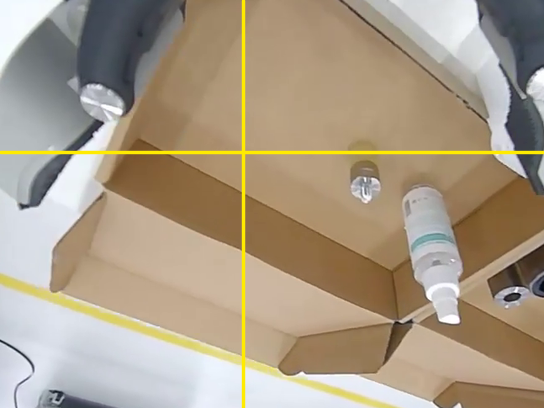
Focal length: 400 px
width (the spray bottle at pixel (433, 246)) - 4 centimetres
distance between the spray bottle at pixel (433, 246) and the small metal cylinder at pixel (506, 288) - 14 centimetres
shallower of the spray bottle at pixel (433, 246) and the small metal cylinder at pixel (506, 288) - The spray bottle
